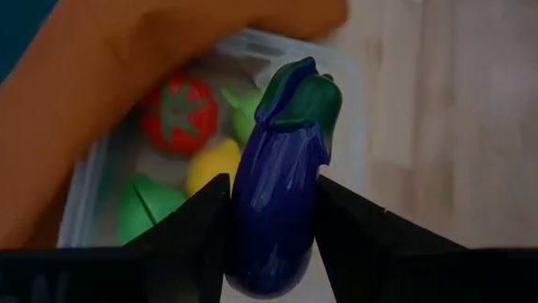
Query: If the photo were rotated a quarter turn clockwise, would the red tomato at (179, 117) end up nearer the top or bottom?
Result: top
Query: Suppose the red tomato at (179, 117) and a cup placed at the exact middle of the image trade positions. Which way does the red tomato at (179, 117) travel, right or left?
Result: right
